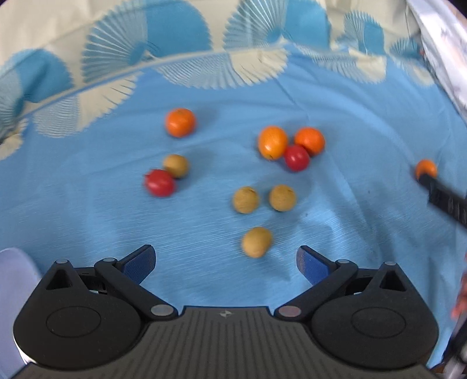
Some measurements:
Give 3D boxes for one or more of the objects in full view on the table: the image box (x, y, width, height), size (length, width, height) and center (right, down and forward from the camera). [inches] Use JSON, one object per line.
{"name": "light brown round fruit", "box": [242, 227, 31, 31], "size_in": [1.1, 0.9, 0.6], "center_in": [0.8, 1.9, 7.4]}
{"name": "light brown round fruit", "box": [232, 187, 28, 27], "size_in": [0.9, 0.9, 0.7], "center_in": [0.5, 0.5, 8.1]}
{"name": "light brown round fruit", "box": [269, 185, 28, 27], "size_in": [0.9, 0.9, 0.6], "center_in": [1.9, 0.4, 8.2]}
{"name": "red cherry tomato", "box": [144, 169, 32, 28], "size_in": [1.2, 0.9, 0.8], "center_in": [-3.0, -0.2, 8.5]}
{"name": "light brown round fruit", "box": [163, 154, 26, 25], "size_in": [1.1, 0.8, 0.7], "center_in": [-2.4, -0.9, 8.9]}
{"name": "red cherry tomato", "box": [284, 145, 26, 27], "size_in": [1.1, 0.9, 0.7], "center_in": [2.8, -1.3, 9.1]}

